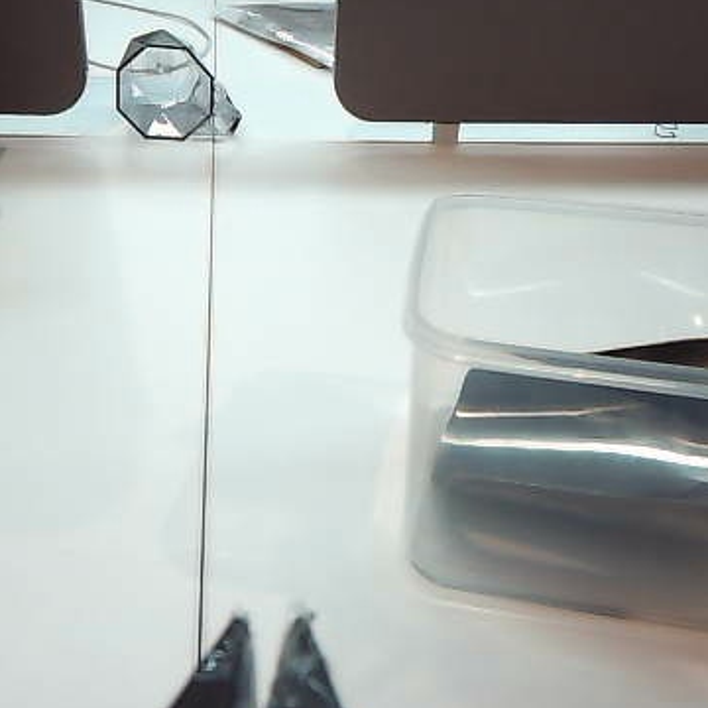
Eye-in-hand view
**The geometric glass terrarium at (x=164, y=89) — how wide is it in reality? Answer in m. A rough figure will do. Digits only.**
0.09

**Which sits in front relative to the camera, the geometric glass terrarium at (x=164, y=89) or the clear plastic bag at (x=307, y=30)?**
geometric glass terrarium

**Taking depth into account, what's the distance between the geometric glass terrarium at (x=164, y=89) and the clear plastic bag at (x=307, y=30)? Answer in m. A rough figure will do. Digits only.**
0.42

